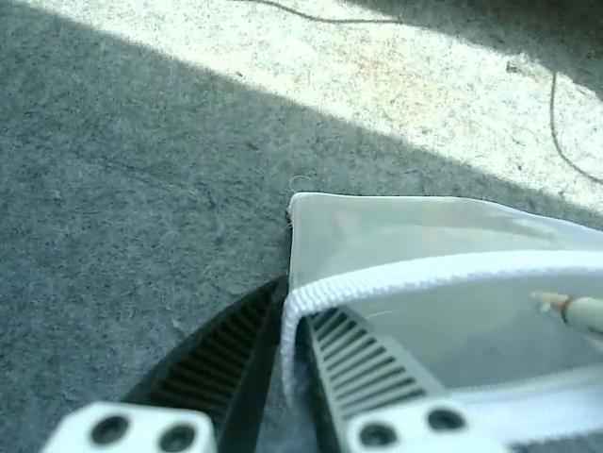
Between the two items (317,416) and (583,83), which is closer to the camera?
(317,416)

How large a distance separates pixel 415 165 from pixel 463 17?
12.4cm

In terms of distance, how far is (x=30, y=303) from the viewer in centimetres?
28.2

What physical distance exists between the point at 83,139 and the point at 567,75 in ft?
1.188

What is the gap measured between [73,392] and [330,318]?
0.240 meters

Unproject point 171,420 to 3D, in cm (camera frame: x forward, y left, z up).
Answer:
(7.4, 2.2, -3.4)

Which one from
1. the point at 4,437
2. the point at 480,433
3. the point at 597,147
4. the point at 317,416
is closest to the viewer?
the point at 480,433

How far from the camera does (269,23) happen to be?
31.7 cm

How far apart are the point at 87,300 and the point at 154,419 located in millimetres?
241

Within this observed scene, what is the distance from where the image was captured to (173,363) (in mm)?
95

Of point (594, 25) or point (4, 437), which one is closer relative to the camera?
point (4, 437)

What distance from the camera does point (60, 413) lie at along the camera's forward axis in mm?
275

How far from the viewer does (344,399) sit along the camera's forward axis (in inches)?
3.38

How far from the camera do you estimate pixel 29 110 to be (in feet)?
0.974

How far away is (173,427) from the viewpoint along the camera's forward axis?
0.073 meters

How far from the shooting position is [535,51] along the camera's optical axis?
32.9cm

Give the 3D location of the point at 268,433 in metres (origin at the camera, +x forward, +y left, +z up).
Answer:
(0.282, 0.021, -0.137)

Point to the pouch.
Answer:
(424, 236)
